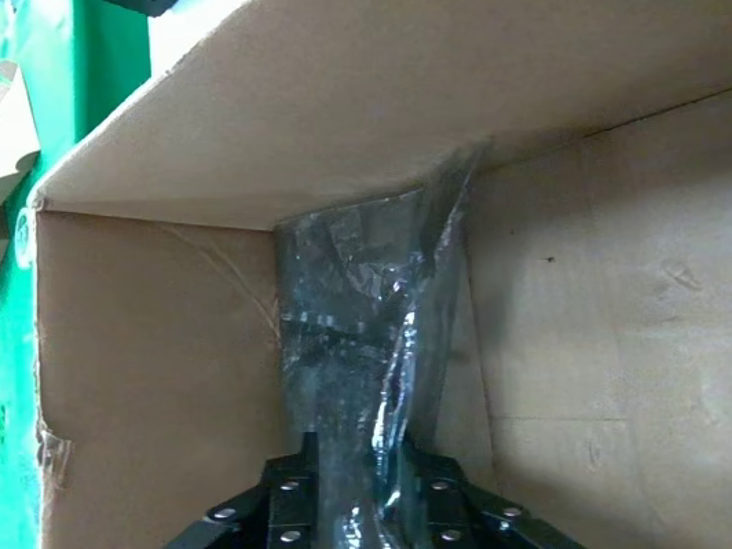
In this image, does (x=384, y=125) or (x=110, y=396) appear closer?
(x=384, y=125)

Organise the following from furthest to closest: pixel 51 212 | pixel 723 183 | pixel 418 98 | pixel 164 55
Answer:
1. pixel 164 55
2. pixel 51 212
3. pixel 723 183
4. pixel 418 98

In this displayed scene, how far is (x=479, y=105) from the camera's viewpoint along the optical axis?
18.4 cm

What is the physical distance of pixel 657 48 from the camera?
0.160m

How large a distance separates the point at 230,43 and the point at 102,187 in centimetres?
11.5

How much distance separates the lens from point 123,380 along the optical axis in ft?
0.813

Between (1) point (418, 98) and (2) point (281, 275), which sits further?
(2) point (281, 275)

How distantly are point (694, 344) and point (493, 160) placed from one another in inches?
4.18

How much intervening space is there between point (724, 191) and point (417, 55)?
12.6 centimetres

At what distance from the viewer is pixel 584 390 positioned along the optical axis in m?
0.230

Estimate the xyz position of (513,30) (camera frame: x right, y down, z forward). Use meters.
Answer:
(0.039, -0.065, 0.142)

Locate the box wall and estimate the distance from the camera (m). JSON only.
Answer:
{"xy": [355, 90], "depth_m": 0.165}

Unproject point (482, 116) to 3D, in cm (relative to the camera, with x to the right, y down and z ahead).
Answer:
(4.2, -5.7, 19.3)

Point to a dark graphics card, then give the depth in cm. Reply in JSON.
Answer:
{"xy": [337, 325], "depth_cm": 29.0}

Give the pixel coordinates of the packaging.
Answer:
(376,380)

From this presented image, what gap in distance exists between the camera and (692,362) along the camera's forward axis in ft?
0.666

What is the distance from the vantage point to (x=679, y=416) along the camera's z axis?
0.675 feet

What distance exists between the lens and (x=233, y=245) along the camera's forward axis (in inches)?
11.96

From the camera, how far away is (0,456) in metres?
0.914

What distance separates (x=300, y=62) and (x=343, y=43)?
0.014 meters
